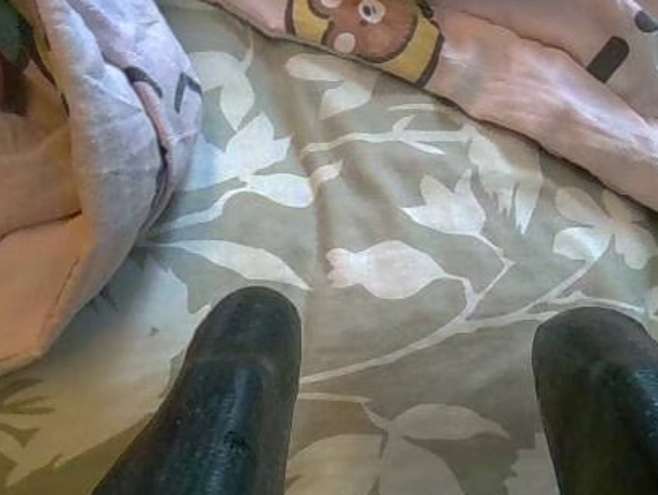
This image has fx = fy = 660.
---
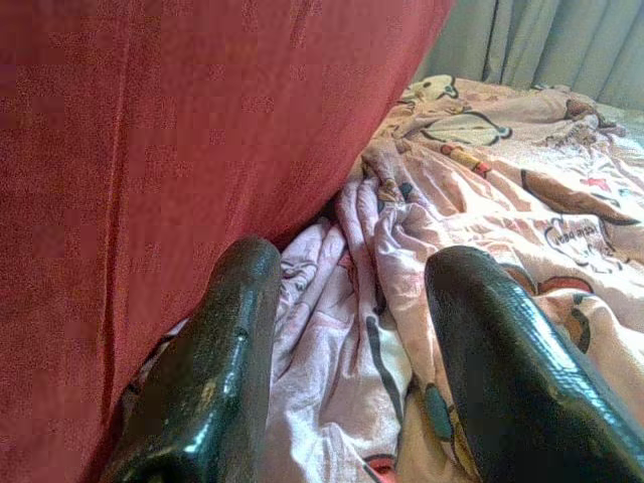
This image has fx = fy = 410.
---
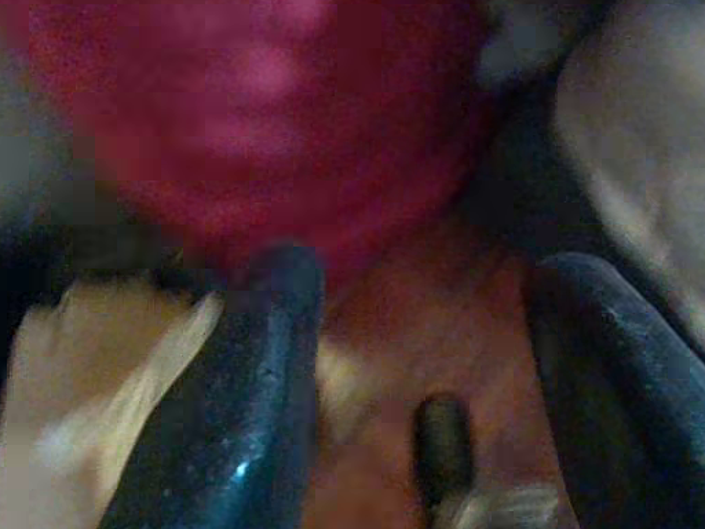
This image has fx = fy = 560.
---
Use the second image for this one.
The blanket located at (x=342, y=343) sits 39 centimetres from the camera.
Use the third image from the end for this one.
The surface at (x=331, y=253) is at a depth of 24 centimetres.
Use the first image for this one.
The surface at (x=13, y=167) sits 21 centimetres from the camera.
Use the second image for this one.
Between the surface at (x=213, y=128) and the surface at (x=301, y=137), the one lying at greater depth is the surface at (x=301, y=137).
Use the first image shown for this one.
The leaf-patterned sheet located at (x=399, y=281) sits 24 centimetres from the camera.
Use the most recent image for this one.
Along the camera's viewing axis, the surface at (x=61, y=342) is 48 centimetres out.
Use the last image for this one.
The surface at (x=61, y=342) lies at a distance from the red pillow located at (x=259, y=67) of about 31 centimetres.
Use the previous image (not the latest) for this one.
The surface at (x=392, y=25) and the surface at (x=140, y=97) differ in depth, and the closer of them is the surface at (x=140, y=97).
